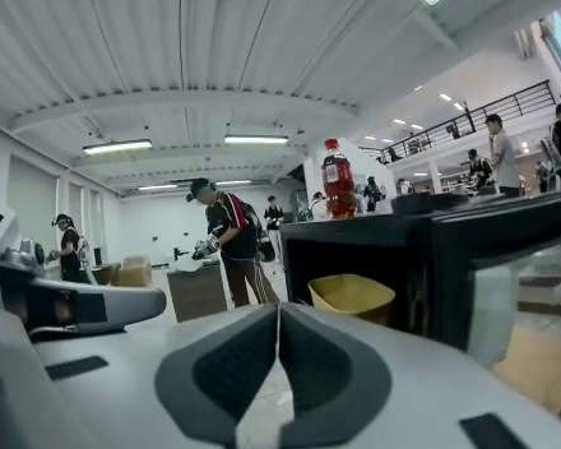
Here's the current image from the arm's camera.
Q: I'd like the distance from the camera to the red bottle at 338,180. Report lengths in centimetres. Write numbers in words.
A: Thirty-five centimetres.
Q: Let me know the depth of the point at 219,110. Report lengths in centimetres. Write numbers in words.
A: Two hundred fifty-five centimetres.
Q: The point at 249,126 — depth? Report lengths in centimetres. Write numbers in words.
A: Three hundred twenty-three centimetres.
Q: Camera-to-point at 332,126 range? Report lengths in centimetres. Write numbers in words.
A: Three hundred fifty-one centimetres.
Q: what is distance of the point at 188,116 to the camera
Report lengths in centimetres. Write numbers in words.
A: Two hundred fifty-three centimetres.
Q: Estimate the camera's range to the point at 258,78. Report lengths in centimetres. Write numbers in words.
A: Two hundred two centimetres.
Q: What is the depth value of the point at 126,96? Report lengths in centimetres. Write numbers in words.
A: One hundred sixty-seven centimetres.
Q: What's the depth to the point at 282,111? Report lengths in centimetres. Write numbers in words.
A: Two hundred eighty-eight centimetres.
